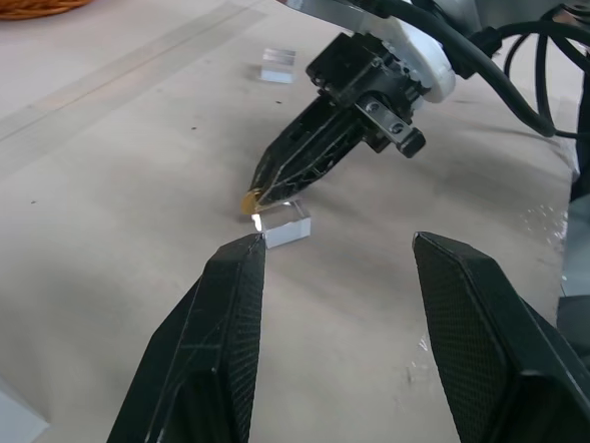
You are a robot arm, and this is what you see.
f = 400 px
How far back from the lens is point (462, 202)? Answer in a sentence.
The camera is separated from point (462, 202) by 28.6 cm.
The coin at (249, 195) — depth? Answer in a sentence.
The distance from the camera to the coin at (249, 195) comes out to 23.0 cm.
please estimate depth for point (311, 331)
Answer in a sentence.
In this image, the depth of point (311, 331) is roughly 20.7 cm.
In this picture, how far from the camera is point (343, 397)? Answer in a sentence.
Looking through the camera, point (343, 397) is about 18.6 cm away.
Which lies at a shorter distance from the camera: point (540, 14) or point (187, 160)? Answer in a sentence.
Between point (187, 160) and point (540, 14), the nearer to the camera turns out to be point (540, 14).
Does the gap between the lens and point (167, 234) exceed 40 cm? Return a boolean.
false
please estimate depth for point (488, 237)
Answer in a sentence.
The camera sees point (488, 237) at a depth of 26.9 cm.
From the coin at (249, 195), how far is point (343, 397)? Answer in a sentence.
distance from the coin at (249, 195) to point (343, 397) is roughly 11.9 cm
